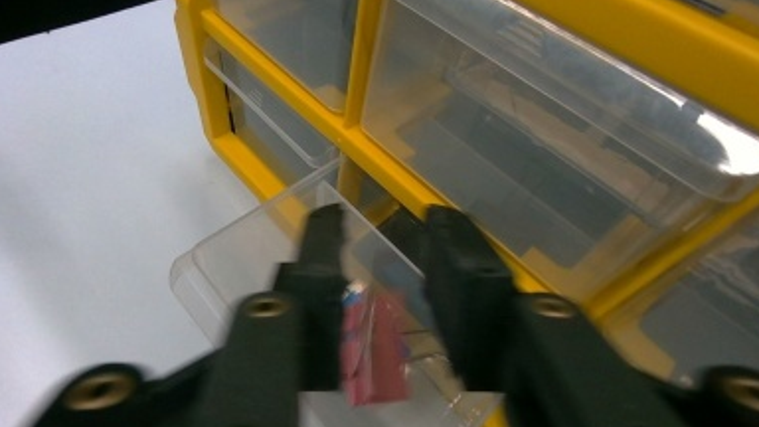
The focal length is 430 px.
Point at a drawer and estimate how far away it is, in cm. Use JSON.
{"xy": [582, 159], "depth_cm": 11.6}
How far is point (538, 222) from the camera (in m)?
0.14
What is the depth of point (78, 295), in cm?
25.9
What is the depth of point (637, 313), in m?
0.13
